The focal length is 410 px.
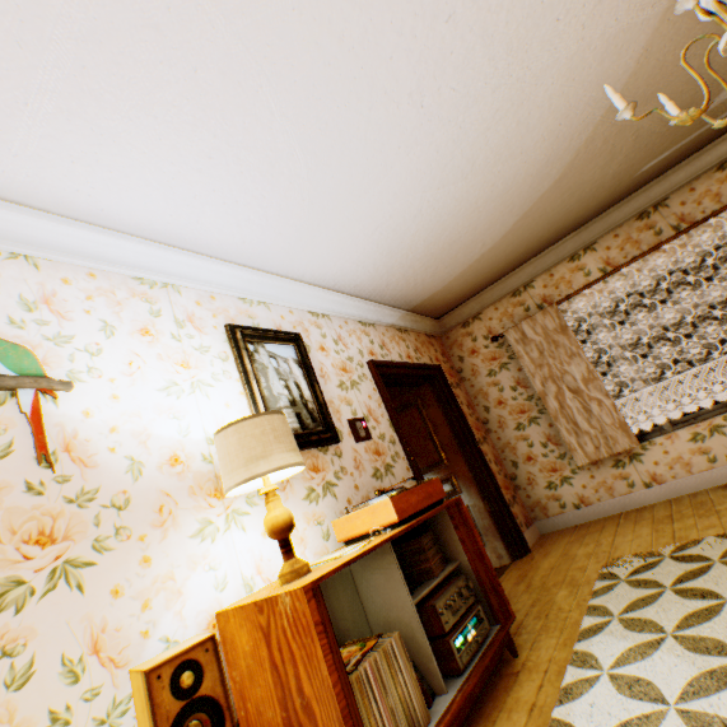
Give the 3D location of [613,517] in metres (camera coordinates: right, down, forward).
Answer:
(2.85, 1.76, 4.76)

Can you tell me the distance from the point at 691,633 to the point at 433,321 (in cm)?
443

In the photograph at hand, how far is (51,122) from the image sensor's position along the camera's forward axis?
180cm

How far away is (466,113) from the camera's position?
2.71 meters

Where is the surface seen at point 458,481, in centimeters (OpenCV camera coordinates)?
(116, 143, 501)

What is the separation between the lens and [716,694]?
1.64 meters

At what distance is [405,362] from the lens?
4.75 meters

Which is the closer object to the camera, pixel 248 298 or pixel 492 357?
pixel 248 298

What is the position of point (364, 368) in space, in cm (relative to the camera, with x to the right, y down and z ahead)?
(1, 5, 412)

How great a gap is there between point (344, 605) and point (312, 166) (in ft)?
8.62

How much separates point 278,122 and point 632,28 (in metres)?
2.36

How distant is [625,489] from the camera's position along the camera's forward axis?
4827 millimetres

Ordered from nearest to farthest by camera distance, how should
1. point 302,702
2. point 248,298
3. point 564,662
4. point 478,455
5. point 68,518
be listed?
point 302,702, point 68,518, point 564,662, point 248,298, point 478,455

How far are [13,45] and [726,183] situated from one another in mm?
5982

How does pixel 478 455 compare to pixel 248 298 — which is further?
pixel 478 455

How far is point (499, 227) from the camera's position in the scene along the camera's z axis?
14.1ft

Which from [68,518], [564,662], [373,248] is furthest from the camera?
[373,248]

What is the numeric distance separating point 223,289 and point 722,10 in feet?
9.51

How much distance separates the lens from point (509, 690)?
227 cm

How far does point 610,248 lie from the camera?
4.98 m

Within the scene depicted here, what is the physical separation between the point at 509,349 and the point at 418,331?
4.20 feet

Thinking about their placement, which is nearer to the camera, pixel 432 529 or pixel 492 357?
pixel 432 529

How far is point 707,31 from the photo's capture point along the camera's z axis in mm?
2870
